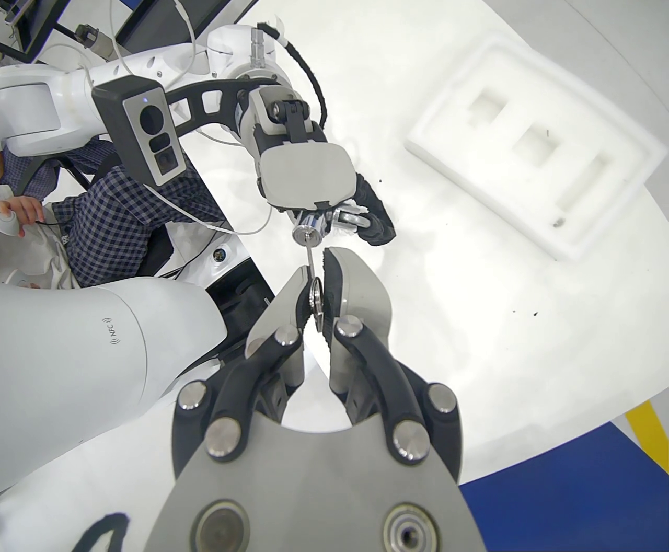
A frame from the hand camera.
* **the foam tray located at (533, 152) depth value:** 341 mm
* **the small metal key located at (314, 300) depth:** 114 mm
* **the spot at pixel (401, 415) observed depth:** 61 mm
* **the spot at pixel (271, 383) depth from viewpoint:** 77 mm
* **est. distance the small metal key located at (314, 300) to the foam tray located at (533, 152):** 424 mm
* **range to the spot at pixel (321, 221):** 151 mm
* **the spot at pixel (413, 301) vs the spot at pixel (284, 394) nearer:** The spot at pixel (284, 394)
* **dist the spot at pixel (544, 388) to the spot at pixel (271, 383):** 508 mm
